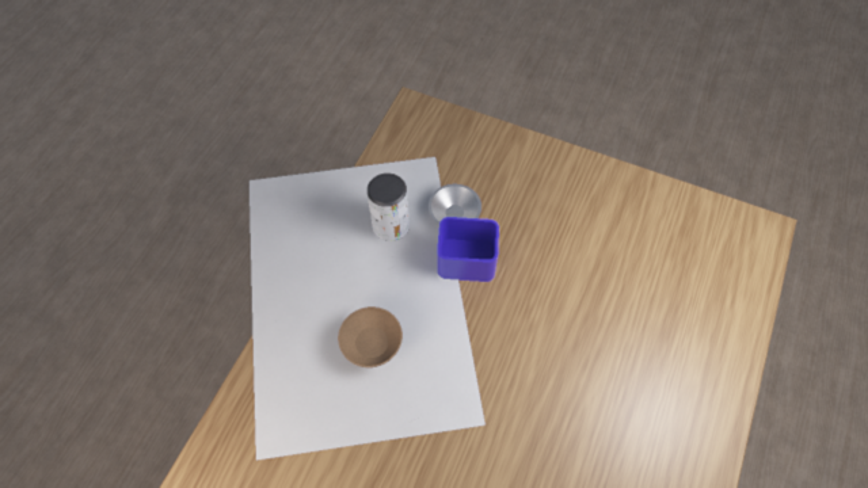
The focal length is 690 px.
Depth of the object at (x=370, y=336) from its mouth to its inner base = 2.7 cm
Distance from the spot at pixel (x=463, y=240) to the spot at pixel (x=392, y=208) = 15.9 cm
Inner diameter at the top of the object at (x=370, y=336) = 9.8 cm
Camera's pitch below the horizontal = 61 degrees
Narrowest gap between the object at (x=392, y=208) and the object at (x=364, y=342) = 13.8 cm
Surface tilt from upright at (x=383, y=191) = 90 degrees
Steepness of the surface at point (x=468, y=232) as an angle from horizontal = 90 degrees
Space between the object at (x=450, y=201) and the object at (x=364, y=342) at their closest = 18.5 cm
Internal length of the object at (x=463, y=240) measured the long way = 9.0 cm
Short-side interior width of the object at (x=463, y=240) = 7.2 cm
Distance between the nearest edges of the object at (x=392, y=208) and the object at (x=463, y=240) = 6.1 cm
